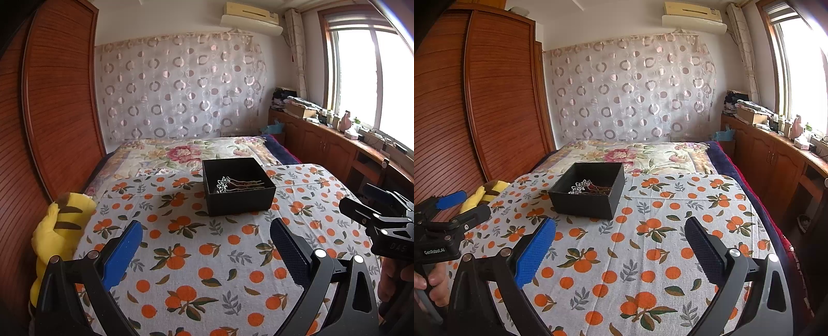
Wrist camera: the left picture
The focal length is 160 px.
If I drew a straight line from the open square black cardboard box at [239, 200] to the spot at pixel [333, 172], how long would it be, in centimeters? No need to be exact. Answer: about 142 centimeters
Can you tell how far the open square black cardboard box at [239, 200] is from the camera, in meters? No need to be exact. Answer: about 0.28 meters
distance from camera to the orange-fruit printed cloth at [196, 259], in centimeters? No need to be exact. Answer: about 22 centimeters
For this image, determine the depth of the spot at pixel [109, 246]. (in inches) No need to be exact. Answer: about 3 inches
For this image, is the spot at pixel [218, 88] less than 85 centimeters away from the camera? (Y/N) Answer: N
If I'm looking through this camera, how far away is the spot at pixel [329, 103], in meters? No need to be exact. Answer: about 1.38 meters
